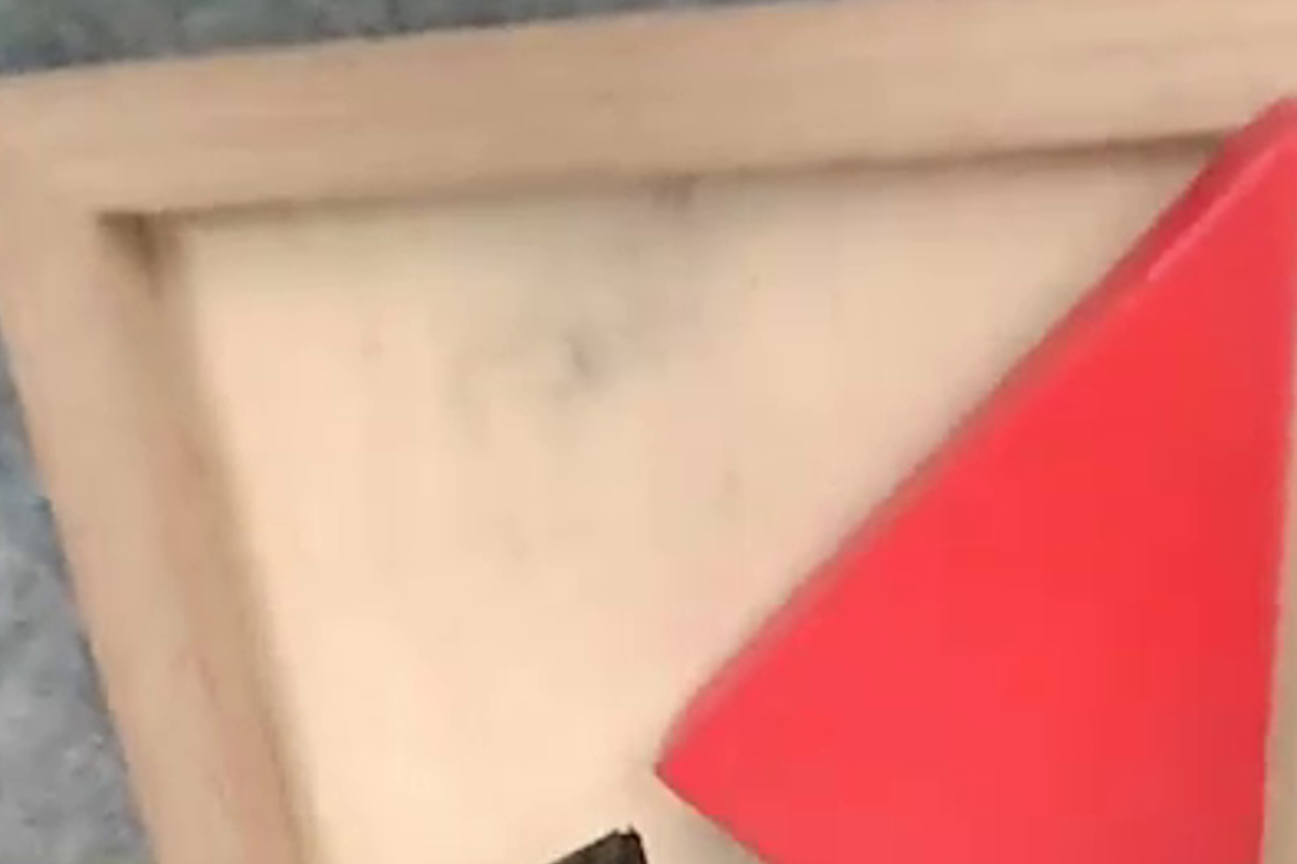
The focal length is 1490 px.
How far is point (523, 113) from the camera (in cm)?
11.1
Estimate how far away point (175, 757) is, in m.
0.142
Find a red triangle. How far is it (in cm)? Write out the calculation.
Location: (1065, 661)
Endpoints: (778, 608), (1279, 647)
Apparent span = √((1279 - 778)² + (647 - 608)²) = 503 px
Real span ≈ 4.4 cm
Depth = focal length × real span / apparent span = 1490 × 4.4 / 503 = 13.0 cm
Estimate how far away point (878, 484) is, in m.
0.132
